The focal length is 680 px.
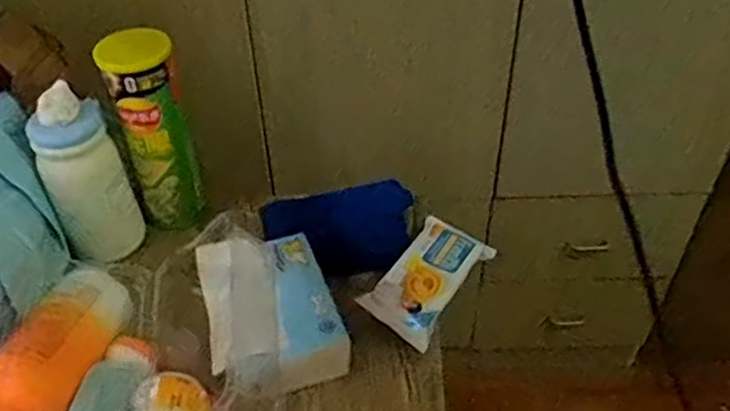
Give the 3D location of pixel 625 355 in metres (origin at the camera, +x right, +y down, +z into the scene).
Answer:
(0.513, 0.294, 1.345)

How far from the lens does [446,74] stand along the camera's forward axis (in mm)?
978

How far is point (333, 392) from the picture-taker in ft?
1.937

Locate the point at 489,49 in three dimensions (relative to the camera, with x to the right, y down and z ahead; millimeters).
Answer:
(168, -210, 922)

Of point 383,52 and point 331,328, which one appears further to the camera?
point 383,52

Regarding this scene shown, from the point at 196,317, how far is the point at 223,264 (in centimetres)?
5.2

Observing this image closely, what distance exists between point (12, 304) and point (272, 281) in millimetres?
218

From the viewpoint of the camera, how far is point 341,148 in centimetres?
111.6

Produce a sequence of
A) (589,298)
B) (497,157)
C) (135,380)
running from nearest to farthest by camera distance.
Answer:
(135,380)
(497,157)
(589,298)

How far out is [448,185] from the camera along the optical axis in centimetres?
113.6

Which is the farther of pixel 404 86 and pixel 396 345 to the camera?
pixel 404 86

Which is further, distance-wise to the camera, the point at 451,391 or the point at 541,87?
the point at 451,391

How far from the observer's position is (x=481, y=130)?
1.047 m

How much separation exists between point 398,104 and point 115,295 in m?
0.560

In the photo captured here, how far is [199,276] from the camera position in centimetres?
62.0

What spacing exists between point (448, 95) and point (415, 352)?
0.500 meters

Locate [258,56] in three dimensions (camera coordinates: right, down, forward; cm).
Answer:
(-15.4, -21.5, 98.8)

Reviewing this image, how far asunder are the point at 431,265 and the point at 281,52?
453 mm

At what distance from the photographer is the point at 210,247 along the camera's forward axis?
620 millimetres

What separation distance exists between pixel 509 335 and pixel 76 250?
2.905ft

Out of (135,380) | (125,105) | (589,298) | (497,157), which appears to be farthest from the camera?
(589,298)

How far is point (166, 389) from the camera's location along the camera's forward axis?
0.530 meters

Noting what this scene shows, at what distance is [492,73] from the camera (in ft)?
3.150
